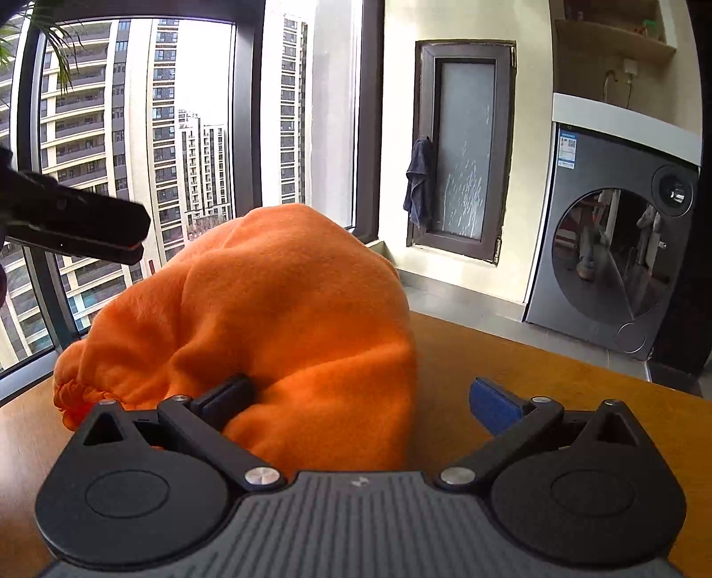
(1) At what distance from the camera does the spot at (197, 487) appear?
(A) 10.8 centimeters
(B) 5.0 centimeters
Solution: B
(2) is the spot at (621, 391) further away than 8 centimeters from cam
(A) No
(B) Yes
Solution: B
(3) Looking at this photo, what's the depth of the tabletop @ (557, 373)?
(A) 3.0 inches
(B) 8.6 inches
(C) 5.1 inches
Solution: B
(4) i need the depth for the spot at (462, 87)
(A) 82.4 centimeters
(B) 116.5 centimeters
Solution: B
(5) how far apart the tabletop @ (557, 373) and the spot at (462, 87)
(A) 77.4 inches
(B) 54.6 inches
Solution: B
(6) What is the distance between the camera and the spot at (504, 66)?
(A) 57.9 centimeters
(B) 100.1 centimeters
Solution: B
